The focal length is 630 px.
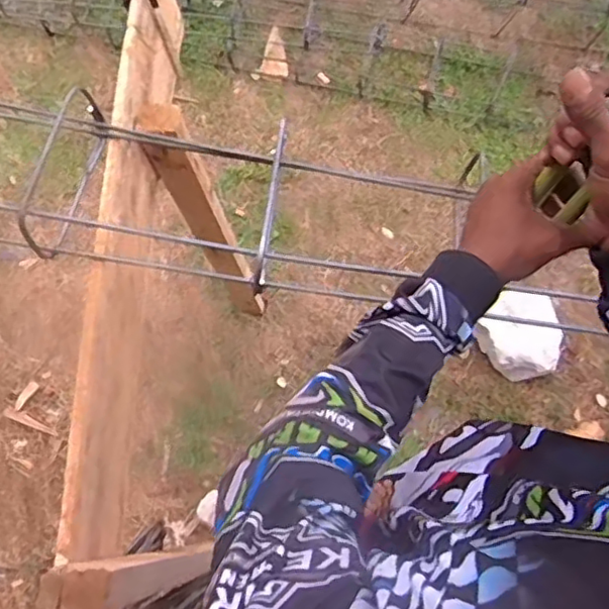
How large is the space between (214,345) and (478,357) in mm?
624

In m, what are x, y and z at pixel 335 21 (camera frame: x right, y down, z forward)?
(0.089, -0.807, 1.799)

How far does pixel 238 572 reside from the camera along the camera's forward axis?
0.317 m

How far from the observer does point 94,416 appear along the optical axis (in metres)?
0.669

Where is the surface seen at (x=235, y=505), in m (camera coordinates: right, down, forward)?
(-0.043, 0.126, 0.396)

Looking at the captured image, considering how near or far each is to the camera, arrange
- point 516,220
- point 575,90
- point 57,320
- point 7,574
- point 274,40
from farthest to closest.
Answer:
1. point 274,40
2. point 57,320
3. point 7,574
4. point 516,220
5. point 575,90

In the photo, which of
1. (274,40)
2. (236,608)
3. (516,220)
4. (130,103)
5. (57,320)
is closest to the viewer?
(236,608)

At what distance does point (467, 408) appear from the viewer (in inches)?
57.40

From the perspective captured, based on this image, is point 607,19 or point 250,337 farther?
point 607,19

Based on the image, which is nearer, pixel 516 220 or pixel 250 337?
pixel 516 220

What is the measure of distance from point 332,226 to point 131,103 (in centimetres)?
86.7

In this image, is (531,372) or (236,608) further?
(531,372)

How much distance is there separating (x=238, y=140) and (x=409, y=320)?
135.3 centimetres

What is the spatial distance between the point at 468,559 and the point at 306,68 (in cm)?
165.4

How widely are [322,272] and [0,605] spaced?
3.344 feet

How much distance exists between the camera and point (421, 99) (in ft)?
5.641

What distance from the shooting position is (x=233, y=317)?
59.62 inches

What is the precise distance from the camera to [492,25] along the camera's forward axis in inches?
70.56

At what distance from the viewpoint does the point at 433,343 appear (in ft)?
1.559

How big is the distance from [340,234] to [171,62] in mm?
745

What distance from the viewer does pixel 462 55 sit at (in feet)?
5.806

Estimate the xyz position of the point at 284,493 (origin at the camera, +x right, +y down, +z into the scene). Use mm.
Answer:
(-12, 111, 372)

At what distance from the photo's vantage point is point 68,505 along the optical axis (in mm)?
608
